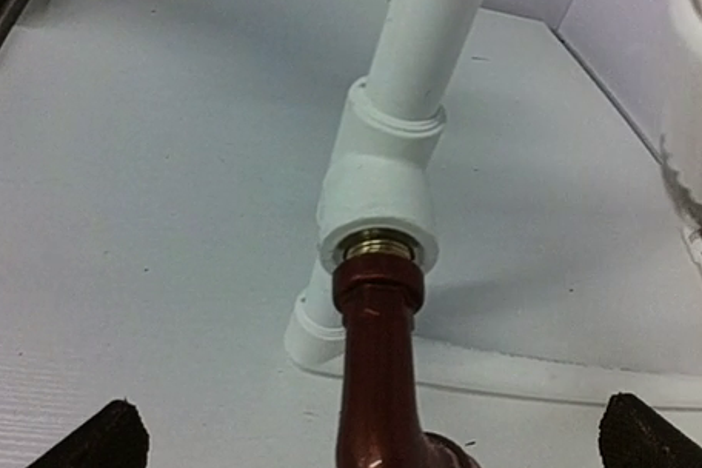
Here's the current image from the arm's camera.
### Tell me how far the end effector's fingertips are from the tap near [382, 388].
3.0 cm

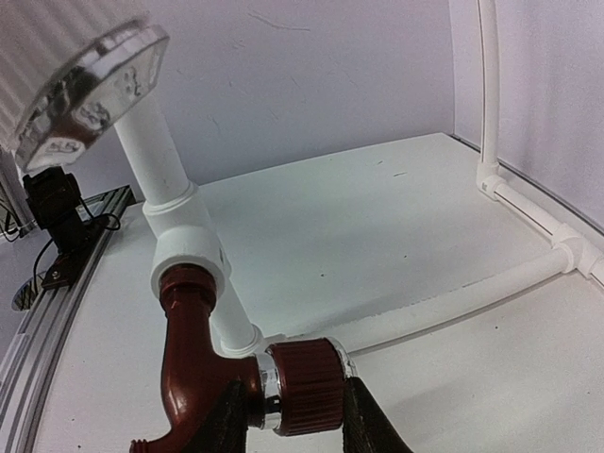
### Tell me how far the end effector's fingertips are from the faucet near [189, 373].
4.2 cm

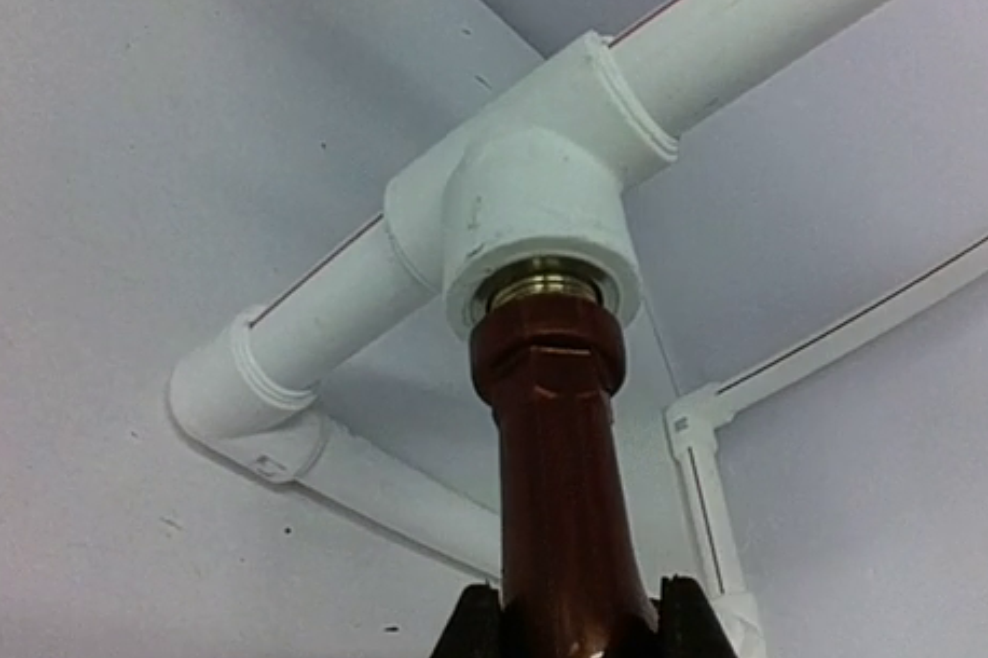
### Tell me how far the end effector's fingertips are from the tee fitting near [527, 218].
6.5 cm

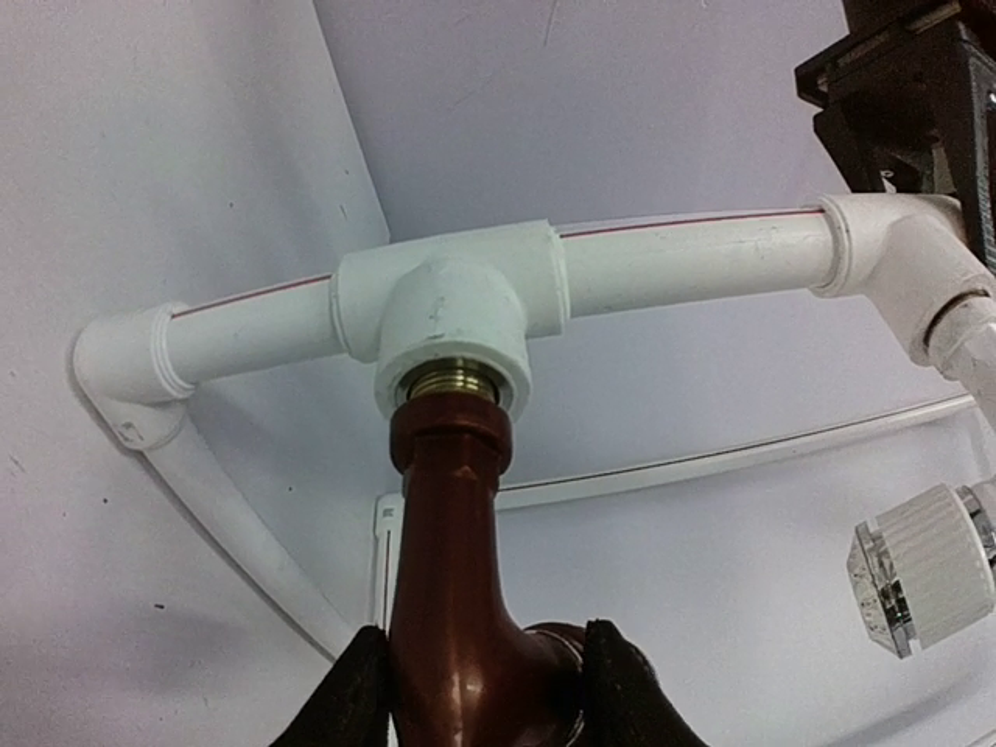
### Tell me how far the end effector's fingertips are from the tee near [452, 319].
7.0 cm

